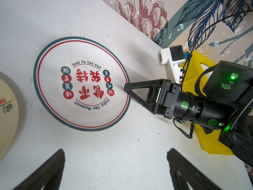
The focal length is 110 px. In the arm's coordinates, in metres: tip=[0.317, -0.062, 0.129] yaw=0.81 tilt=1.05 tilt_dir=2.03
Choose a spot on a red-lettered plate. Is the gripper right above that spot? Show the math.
Red-lettered plate: pixel (82, 84)
Going straight down, the gripper lands at: (79, 153)
Error right in the picture ≈ -0.015 m (measured in the arm's xy plane; from this camera angle, the point appears right of the landing spot)
Error up in the picture ≈ 0.123 m
Picture right, in the arm's axes = (cos(yaw), sin(yaw)) = (cos(0.81), sin(0.81)) = (0.689, 0.724)
Picture up, in the arm's axes = (-sin(yaw), cos(yaw)) = (-0.724, 0.689)
Move = error right × picture right + error up × picture up = -0.015 × (0.689, 0.724) + 0.123 × (-0.724, 0.689) = (-0.099, 0.074) m
Goal = tip + move = (0.317, -0.062) + (-0.099, 0.074) = (0.218, 0.012) m
Distance to move = √((-0.099)² + 0.074²) = 0.124 m
Lined up (within 0.02 m)? 0.124 ≥ 0.02, so no
